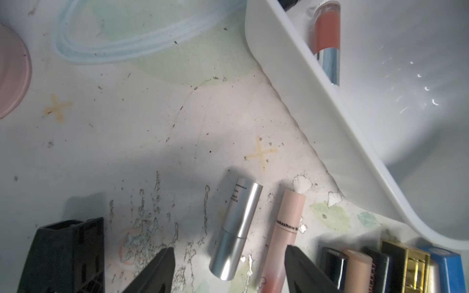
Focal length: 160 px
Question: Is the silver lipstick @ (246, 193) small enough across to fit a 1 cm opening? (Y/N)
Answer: N

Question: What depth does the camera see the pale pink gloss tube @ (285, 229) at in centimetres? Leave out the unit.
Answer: 14.0

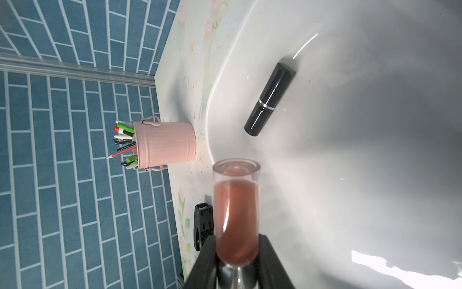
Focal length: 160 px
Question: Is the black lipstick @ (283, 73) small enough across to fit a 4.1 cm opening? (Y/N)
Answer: Y

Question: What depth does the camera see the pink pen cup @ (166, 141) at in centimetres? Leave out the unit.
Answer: 33.5

